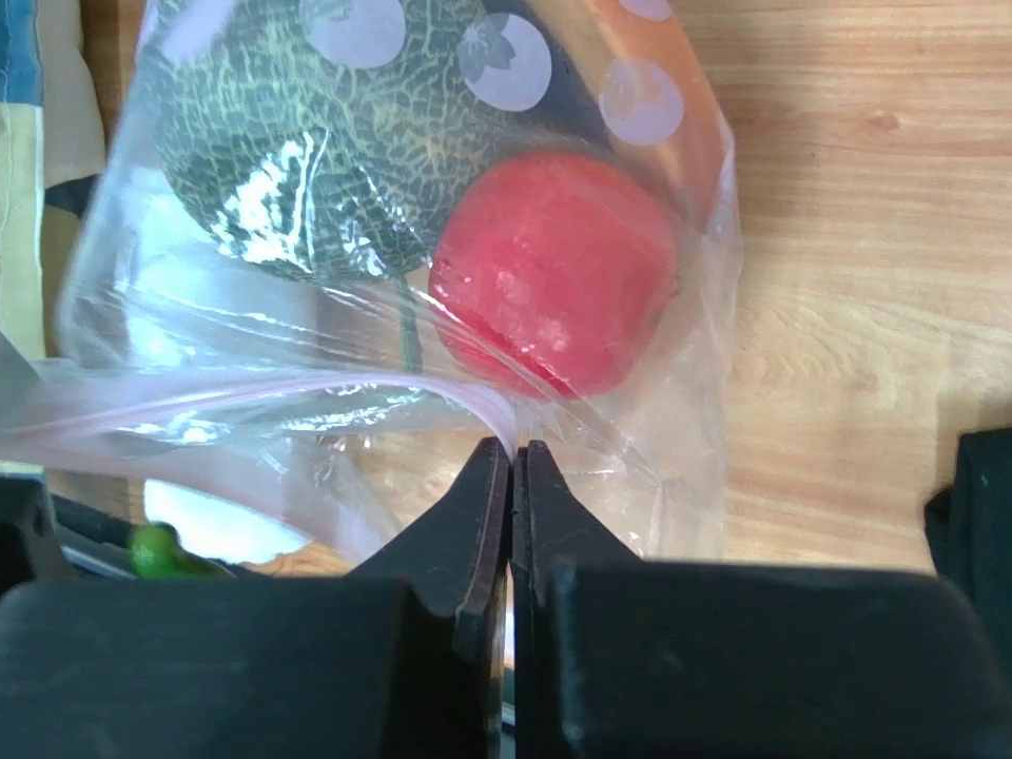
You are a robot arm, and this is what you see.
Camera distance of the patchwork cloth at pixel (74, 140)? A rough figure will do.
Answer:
Roughly 36 cm
